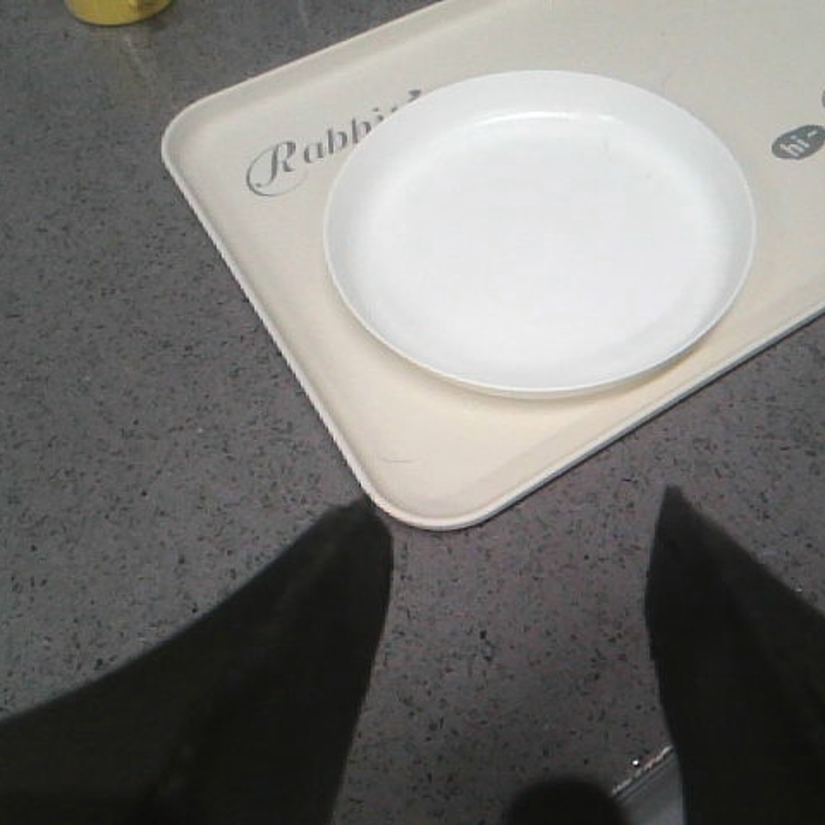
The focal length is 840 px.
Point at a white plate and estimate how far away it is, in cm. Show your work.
Pixel: (540, 232)
Endpoints: (325, 233), (753, 233)
Apparent span = 753 - 325 = 428 px
Physical span ≈ 18.2 cm
Depth = focal length × physical span / apparent span = 840 × 18.2 / 428 = 35.7 cm
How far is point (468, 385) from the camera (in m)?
0.33
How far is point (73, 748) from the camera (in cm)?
6.5
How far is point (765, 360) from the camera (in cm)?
33.6
